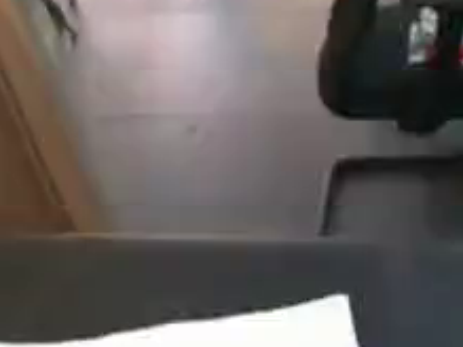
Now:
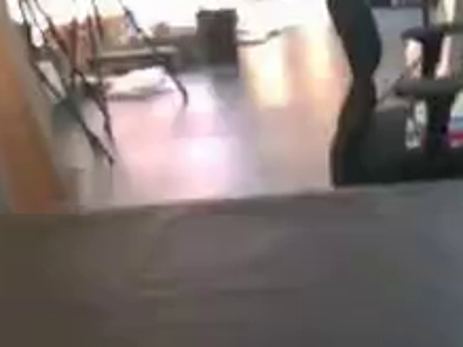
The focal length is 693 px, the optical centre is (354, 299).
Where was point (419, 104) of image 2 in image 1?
[427, 9]
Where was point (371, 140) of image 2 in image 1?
[368, 50]
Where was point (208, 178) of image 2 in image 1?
[183, 63]
